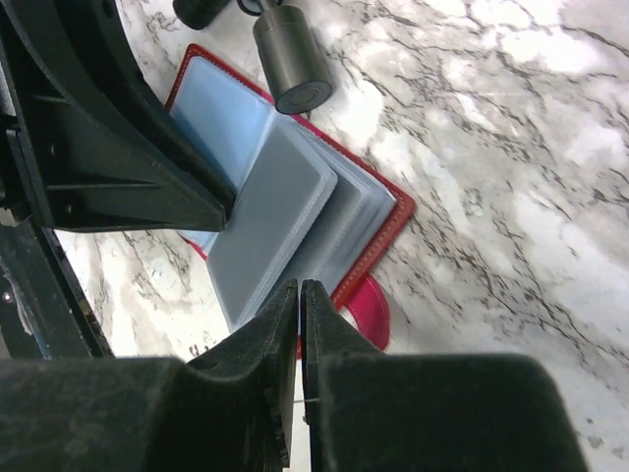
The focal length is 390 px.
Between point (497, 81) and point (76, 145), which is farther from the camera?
point (76, 145)

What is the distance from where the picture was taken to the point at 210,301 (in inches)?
9.47

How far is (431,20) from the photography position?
161 mm

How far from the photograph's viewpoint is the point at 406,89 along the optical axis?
6.64 inches

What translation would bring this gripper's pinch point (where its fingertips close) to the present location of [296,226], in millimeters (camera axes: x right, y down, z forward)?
(-3, -25, 13)

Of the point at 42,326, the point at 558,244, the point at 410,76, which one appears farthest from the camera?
the point at 42,326

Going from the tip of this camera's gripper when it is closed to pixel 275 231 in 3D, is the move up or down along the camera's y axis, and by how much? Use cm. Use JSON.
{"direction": "up", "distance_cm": 2.3}

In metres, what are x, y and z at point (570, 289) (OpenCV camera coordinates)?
(0.096, 0.019, 0.145)

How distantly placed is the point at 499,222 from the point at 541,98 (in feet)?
0.160

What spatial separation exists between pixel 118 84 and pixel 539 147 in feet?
0.624

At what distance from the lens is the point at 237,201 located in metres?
0.205

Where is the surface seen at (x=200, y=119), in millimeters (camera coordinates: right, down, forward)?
(-65, -67, 214)

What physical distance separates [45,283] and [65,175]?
223 mm

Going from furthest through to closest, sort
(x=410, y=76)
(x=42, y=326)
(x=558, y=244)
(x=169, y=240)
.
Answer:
(x=42, y=326)
(x=169, y=240)
(x=410, y=76)
(x=558, y=244)

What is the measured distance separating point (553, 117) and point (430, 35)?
2.37 inches

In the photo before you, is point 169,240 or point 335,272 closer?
point 335,272

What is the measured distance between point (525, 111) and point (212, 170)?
149 millimetres

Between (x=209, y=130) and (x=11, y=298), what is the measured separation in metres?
0.308

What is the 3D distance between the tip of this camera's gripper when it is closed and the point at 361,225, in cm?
4.0

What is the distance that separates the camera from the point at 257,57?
206 millimetres

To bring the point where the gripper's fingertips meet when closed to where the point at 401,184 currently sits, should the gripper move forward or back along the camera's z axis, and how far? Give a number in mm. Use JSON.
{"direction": "forward", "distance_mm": 25}

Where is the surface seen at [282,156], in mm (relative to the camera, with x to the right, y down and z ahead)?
(-16, -38, 179)

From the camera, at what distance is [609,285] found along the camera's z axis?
0.139 meters

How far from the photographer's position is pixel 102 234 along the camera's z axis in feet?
0.956

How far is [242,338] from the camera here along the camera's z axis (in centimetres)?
8.8

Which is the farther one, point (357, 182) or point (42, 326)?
point (42, 326)

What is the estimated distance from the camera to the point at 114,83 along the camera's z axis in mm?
186
